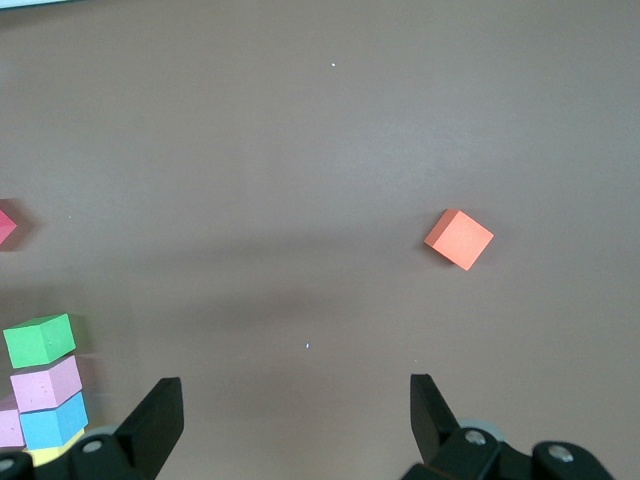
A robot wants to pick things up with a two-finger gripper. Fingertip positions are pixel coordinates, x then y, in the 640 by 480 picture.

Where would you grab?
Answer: [[443, 264], [470, 211]]

